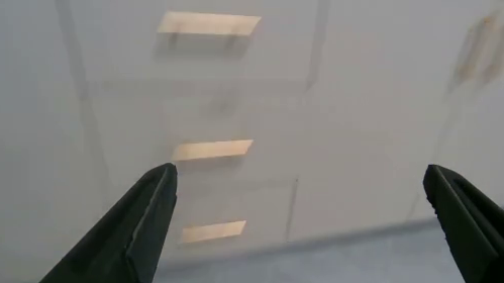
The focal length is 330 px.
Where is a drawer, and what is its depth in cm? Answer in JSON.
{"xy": [128, 52], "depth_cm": 48.3}
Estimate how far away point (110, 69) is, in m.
0.488
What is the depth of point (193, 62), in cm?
52.0
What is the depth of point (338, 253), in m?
0.925
